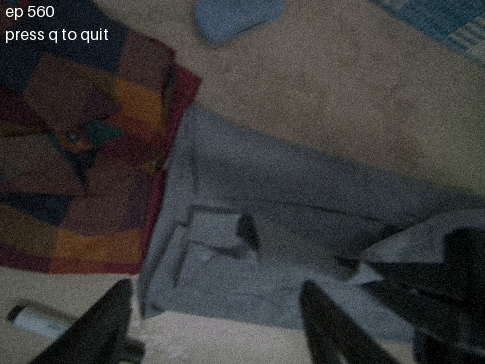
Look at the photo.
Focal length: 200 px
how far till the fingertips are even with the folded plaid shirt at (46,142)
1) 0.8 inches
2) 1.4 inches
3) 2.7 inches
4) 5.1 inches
4)

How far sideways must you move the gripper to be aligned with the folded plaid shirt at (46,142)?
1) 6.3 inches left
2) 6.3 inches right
1)

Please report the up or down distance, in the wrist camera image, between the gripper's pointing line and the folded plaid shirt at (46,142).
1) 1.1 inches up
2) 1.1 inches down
1)

